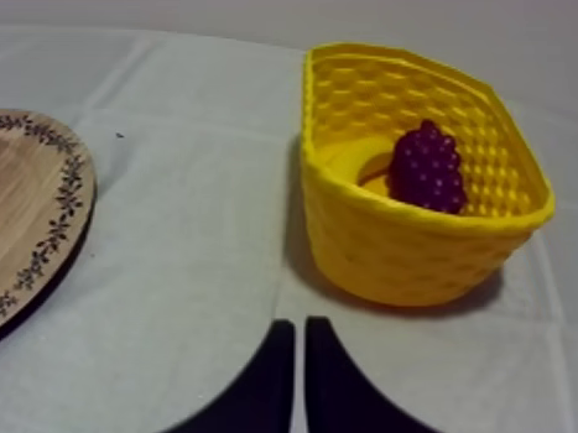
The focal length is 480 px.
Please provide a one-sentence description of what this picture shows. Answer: A yellow basket holding a bunch of purple grapes and a yellow item stands on a pale surface, with part of a round wooden board at the left and dark gripper fingers at the bottom edge.
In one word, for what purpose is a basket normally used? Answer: Storage
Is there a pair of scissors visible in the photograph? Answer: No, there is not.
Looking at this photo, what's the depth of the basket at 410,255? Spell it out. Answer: Two hundred eighty-one millimetres.
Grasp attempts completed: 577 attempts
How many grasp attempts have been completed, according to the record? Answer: 577 attempts
